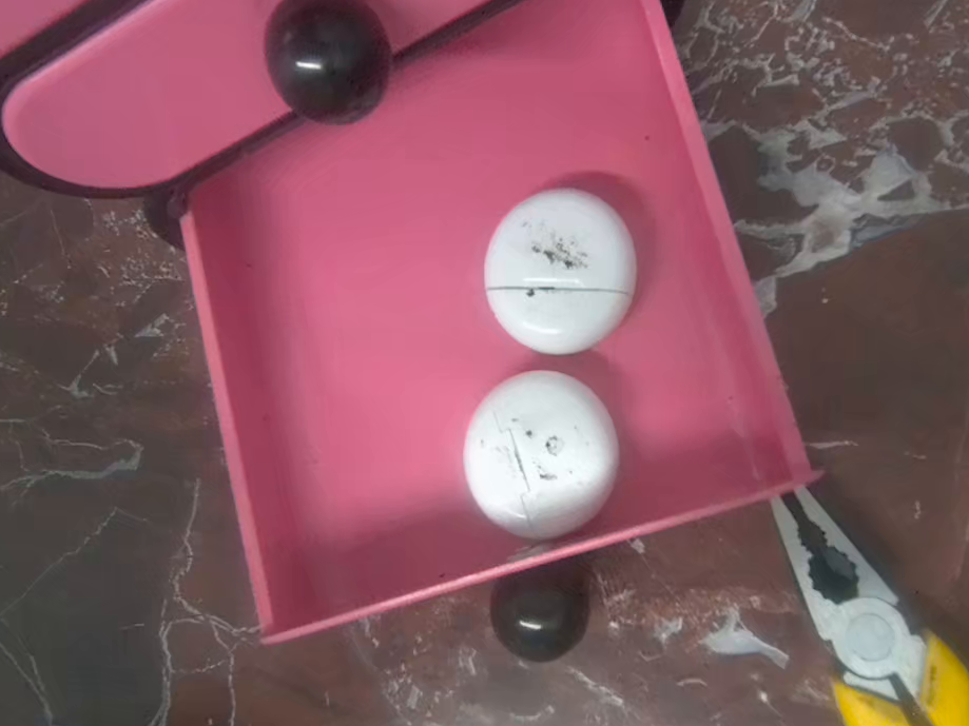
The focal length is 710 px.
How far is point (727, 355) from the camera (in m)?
0.23
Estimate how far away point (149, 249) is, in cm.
30.5
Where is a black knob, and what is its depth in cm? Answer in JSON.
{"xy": [324, 33], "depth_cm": 17.0}
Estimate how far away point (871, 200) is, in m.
0.23
